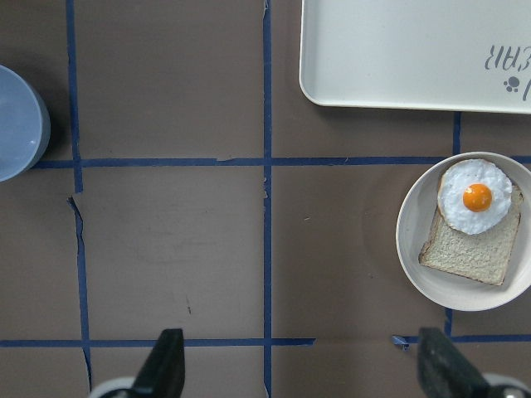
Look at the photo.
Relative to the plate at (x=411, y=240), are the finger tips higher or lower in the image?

lower

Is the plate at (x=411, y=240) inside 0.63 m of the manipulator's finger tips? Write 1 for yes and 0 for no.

1

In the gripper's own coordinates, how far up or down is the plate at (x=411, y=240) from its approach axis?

down by 0.031 m

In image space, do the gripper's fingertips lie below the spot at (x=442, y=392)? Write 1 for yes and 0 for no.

0

